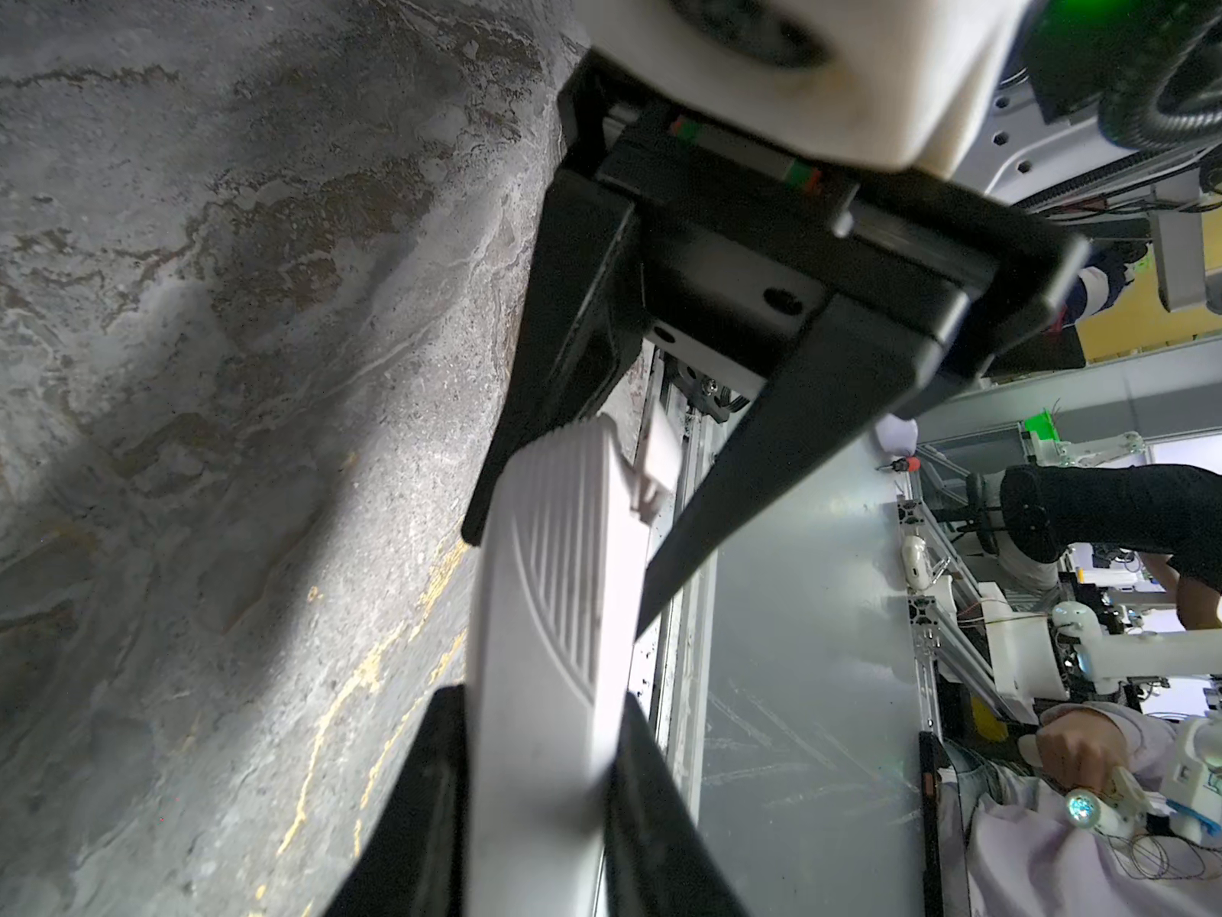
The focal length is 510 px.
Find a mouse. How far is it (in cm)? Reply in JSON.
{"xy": [551, 626], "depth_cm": 7.5}
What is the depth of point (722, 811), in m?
0.286
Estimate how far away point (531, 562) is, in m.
0.078
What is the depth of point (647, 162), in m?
0.104
